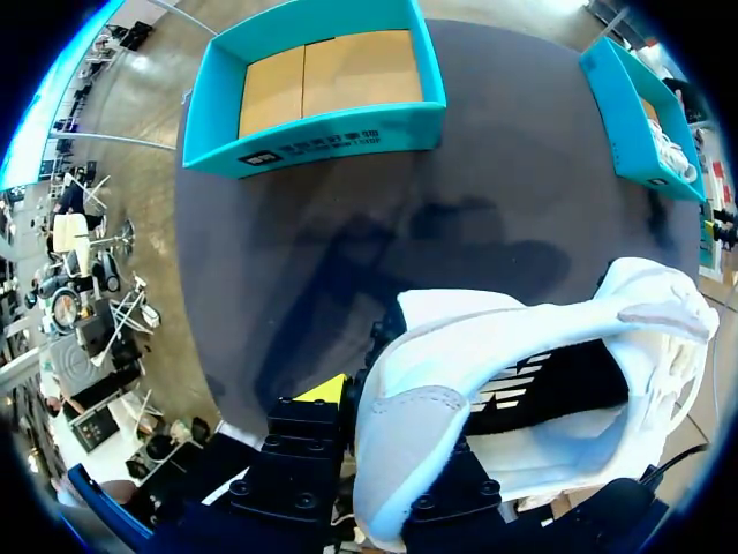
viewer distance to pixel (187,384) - 173.5 cm
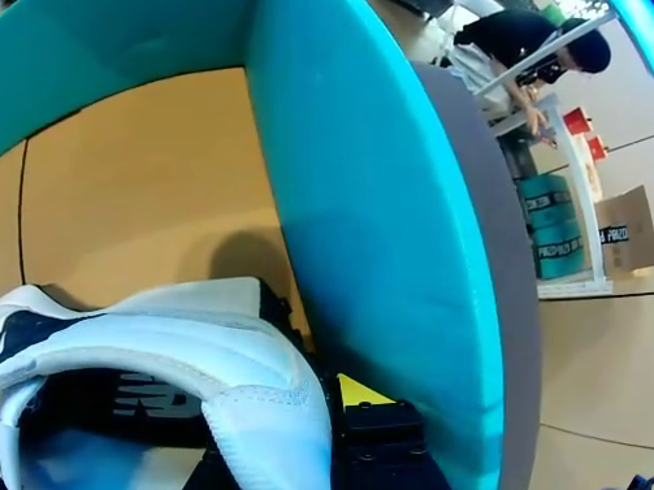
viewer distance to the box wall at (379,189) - 7.8 cm
